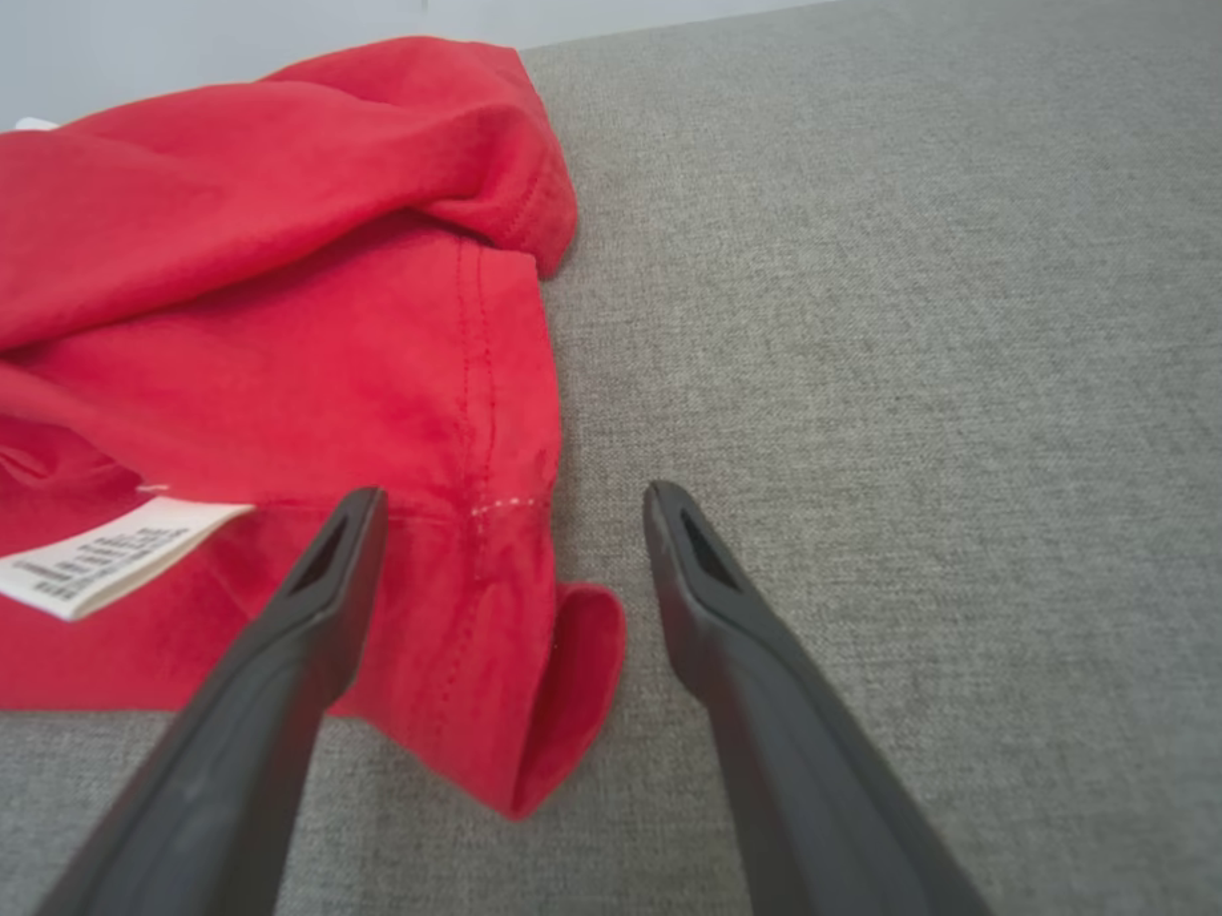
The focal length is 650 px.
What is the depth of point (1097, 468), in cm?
12.0
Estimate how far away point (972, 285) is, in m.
0.15
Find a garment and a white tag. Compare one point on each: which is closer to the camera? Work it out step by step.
Garment: at (185, 295), depth ≈ 14.6 cm
White tag: at (73, 574), depth ≈ 9.0 cm
Comparison: 9.0 < 14.6
Closer: white tag
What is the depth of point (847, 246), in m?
0.17
